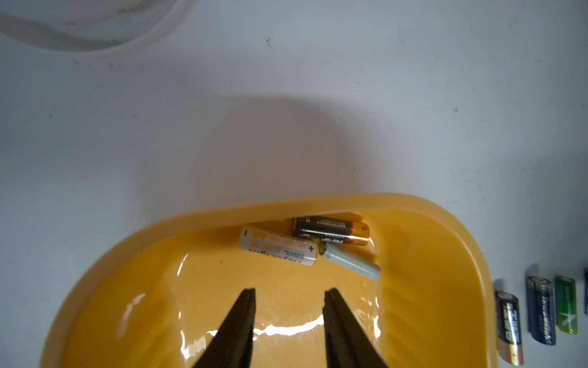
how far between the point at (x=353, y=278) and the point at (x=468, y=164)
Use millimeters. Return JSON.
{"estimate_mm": 123}
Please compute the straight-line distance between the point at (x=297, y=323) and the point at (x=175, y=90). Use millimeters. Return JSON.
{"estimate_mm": 160}
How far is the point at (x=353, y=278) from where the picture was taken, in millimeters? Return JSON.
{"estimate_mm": 144}
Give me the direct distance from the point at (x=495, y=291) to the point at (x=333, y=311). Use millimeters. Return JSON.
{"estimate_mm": 180}
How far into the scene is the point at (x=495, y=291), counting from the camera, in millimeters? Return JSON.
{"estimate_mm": 169}
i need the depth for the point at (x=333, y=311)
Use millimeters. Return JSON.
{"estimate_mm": 79}
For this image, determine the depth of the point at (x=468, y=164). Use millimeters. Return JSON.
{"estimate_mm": 161}
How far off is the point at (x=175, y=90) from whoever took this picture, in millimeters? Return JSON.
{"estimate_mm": 125}
